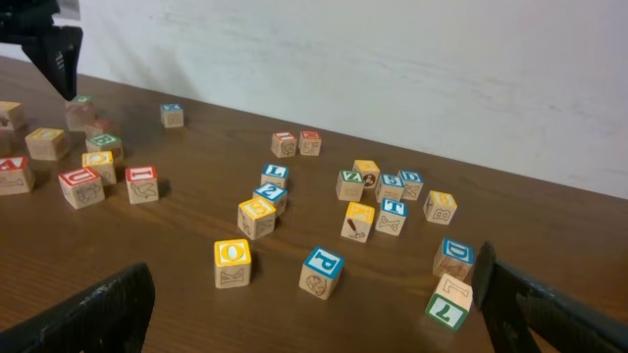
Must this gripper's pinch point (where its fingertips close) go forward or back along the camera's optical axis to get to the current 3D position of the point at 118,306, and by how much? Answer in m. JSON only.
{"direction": "back", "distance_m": 0.021}

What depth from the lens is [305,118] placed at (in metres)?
0.626

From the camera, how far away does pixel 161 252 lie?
0.304 metres

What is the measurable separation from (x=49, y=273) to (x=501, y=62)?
64.1 cm

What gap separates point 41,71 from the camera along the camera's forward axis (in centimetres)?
31.4

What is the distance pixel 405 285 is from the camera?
320mm

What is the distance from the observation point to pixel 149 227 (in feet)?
1.079

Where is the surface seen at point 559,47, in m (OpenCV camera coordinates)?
(0.383, -0.197, 0.486)

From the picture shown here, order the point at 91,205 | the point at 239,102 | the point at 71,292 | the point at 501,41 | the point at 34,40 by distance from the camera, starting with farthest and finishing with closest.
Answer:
the point at 239,102 > the point at 501,41 > the point at 91,205 > the point at 34,40 > the point at 71,292

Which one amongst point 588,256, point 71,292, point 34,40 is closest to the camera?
point 71,292

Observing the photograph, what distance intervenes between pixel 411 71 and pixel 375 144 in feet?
0.471

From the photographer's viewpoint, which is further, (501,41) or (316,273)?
(501,41)

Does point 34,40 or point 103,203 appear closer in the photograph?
point 34,40

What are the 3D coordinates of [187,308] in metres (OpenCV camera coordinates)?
(-0.101, 0.110, 0.260)

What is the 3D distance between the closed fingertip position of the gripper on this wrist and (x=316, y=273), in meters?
0.190

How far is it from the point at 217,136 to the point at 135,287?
1.531ft

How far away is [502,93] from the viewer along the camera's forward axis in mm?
533

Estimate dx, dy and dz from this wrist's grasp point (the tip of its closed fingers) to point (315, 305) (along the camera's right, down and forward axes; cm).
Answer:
(0.4, 8.1, 18.8)

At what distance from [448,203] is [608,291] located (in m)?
0.198

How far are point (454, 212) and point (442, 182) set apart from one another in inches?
3.21

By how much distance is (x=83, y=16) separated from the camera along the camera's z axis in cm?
61.1

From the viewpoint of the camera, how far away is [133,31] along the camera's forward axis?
1.991 feet

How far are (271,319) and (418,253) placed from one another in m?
0.189

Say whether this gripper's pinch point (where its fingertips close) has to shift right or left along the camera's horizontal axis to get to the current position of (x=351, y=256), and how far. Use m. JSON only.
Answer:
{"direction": "right", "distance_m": 0.044}

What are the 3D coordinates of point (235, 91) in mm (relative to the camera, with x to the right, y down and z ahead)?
(-150, -165, 627)

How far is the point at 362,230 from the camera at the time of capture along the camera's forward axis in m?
0.358

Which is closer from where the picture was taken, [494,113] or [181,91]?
[494,113]
